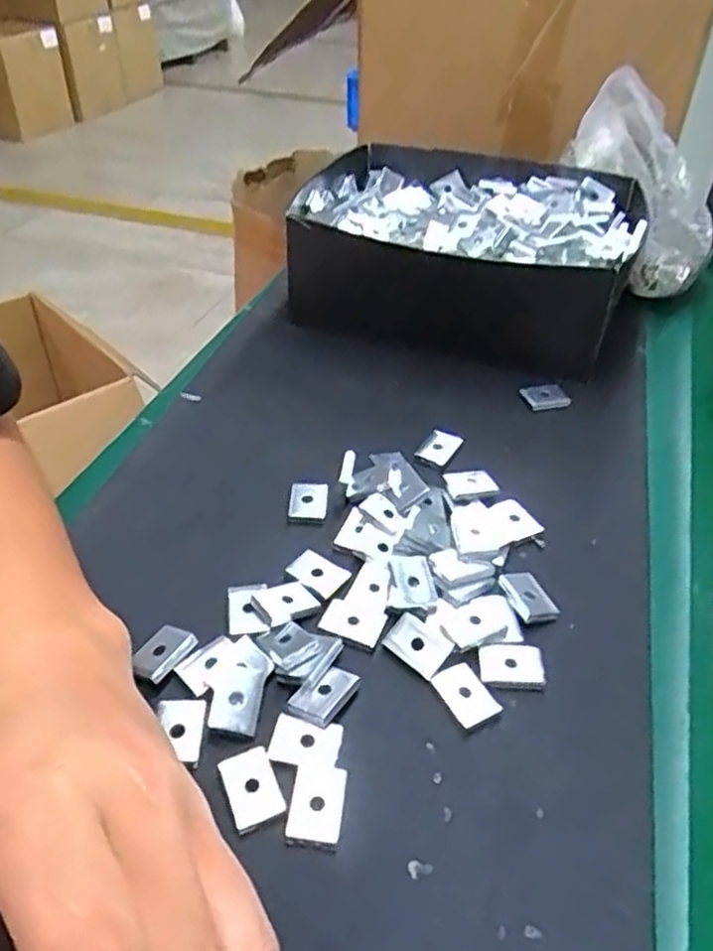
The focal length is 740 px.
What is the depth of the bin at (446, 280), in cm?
59.2
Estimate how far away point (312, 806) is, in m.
0.279
